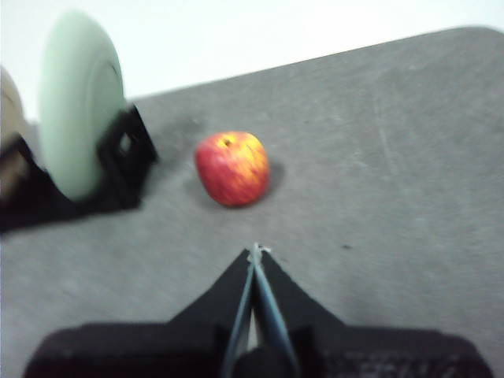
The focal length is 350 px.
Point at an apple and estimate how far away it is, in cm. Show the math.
Location: (230, 157)
Edges: (222, 132), (246, 204)
Size in pixels = √((246 - 222)² + (204 - 132)²) = 76 px
Real size ≈ 7.7 cm
Distance from the camera = focal length · real size / size in pixels = 350 · 7.7 / 76 = 35.5 cm
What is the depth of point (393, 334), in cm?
5.8
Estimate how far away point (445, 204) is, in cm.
30.2
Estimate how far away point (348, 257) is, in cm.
28.0
